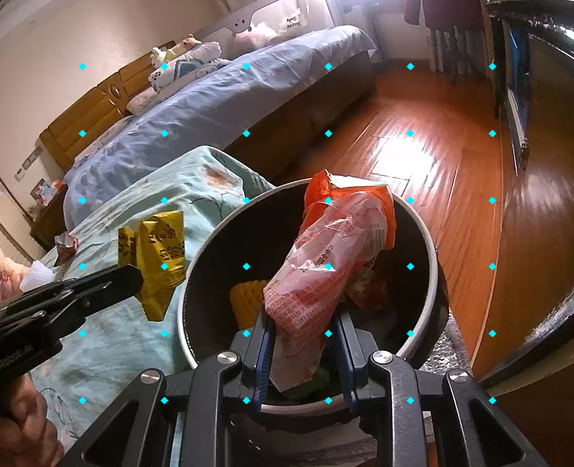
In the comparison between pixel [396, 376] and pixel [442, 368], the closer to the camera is pixel [396, 376].
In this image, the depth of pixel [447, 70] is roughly 1477 mm.
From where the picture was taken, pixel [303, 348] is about 100 mm away.
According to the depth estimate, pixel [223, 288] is 242 mm from the camera.
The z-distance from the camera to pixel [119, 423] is 45 mm.
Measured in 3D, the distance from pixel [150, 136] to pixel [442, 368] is 835 mm.
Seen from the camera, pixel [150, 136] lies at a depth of 622 mm.
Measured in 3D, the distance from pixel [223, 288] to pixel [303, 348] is 157 mm.
